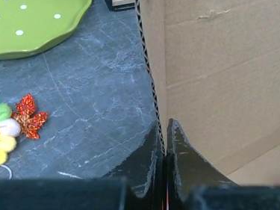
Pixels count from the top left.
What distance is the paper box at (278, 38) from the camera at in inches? 7.1
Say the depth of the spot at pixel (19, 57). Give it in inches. 13.3
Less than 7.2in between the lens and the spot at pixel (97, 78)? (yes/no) no
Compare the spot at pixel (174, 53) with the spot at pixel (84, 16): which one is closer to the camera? spot at pixel (174, 53)
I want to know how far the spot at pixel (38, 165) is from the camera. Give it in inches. 11.1
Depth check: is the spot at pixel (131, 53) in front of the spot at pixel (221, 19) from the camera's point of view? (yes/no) no
